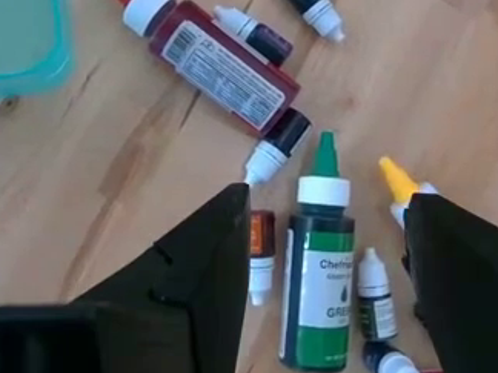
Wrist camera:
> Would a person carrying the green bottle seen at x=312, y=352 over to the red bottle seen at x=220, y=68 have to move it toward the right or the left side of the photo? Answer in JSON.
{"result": "left"}
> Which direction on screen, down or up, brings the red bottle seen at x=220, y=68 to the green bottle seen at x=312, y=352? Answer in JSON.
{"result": "down"}
